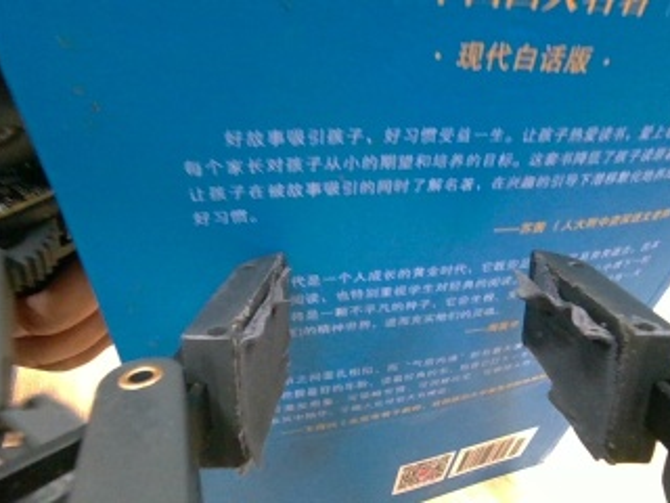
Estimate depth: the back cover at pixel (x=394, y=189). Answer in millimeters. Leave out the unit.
101

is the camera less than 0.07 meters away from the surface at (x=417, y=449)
no

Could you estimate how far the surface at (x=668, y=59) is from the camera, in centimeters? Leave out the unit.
9.1

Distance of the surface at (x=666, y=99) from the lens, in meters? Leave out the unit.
0.097

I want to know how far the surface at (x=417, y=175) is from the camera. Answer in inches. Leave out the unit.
3.9

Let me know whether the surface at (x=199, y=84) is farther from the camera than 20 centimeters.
no

